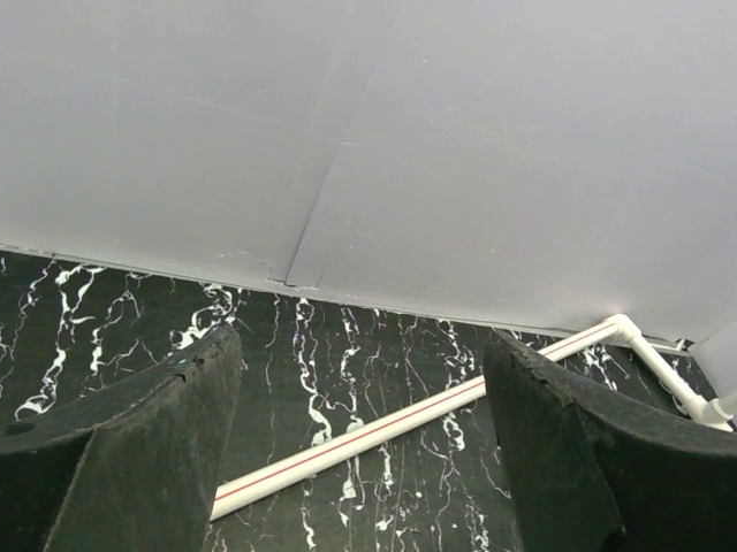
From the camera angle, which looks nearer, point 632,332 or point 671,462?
point 671,462

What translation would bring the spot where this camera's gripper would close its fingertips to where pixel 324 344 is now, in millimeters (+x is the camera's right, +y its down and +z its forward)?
(-53, 67, 479)

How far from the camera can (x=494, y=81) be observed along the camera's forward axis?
0.49 metres

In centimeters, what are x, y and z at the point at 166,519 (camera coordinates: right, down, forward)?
(-3.9, 4.7, 9.4)

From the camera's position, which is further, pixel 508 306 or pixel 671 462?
pixel 508 306

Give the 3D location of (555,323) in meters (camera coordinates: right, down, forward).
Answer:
(0.308, 0.079, 0.816)

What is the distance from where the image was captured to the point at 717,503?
0.05m

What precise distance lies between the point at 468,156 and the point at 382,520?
0.40 metres

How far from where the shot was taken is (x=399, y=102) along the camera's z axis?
497 millimetres

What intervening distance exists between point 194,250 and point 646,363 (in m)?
0.73

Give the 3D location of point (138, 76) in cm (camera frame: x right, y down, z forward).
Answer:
(-20.9, -18.2, 45.1)

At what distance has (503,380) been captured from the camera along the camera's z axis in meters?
0.13

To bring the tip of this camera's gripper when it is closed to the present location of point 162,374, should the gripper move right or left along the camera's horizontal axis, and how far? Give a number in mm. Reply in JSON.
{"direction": "left", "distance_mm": 40}

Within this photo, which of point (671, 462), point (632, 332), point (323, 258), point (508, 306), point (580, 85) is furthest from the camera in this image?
point (632, 332)

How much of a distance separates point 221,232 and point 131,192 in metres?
0.11

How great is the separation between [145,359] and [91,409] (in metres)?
0.49

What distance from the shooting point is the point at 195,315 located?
590mm

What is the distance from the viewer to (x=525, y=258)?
2.269 ft

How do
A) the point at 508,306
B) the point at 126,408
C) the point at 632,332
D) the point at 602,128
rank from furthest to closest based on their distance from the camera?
the point at 632,332
the point at 508,306
the point at 602,128
the point at 126,408

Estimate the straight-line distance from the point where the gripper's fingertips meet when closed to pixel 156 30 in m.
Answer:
0.40

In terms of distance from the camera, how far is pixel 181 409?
0.10 metres

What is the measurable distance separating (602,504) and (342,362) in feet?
1.81

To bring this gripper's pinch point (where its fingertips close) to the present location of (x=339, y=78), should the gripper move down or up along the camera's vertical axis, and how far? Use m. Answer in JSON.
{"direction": "up", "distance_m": 0.206}

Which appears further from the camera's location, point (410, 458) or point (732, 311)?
point (732, 311)

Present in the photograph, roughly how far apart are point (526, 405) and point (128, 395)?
3.23 inches

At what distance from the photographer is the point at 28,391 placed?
1.536 feet

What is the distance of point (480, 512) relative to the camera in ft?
1.80
